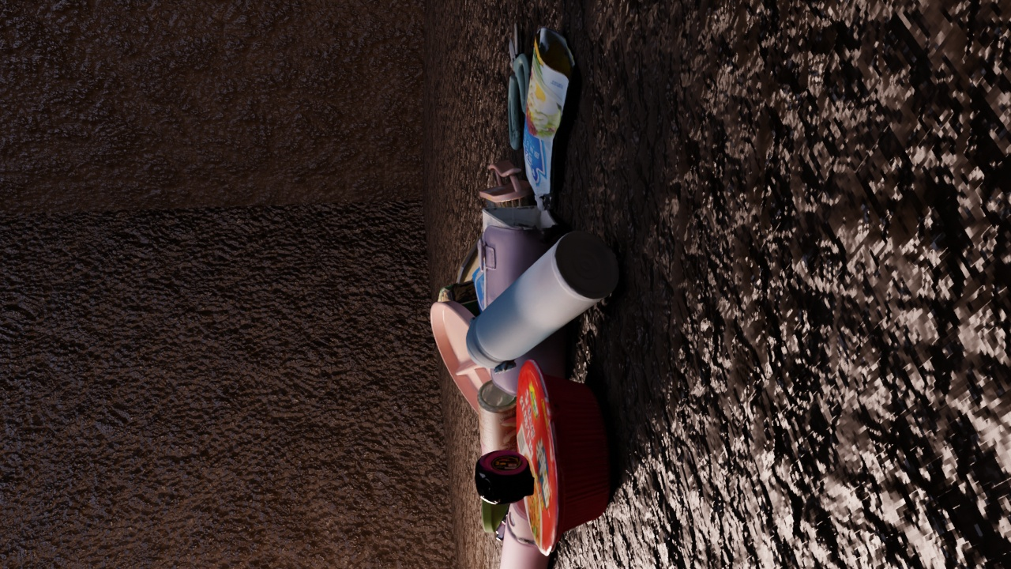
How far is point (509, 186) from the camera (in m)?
0.93
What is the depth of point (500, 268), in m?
0.81
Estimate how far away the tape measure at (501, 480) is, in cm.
73.1
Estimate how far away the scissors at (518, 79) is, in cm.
96.7
